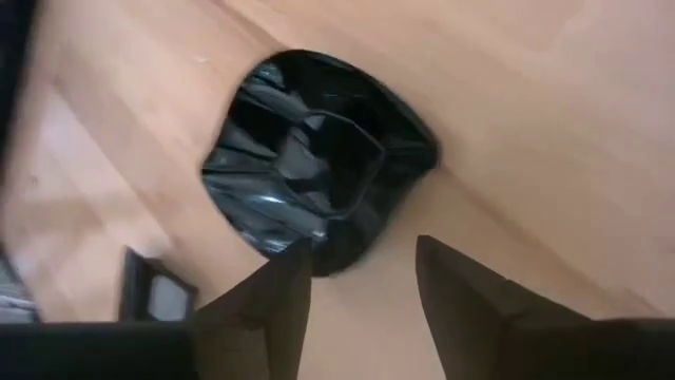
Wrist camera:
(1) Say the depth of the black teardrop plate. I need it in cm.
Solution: 11.7 cm
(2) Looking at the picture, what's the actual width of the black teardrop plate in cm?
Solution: 7.5 cm
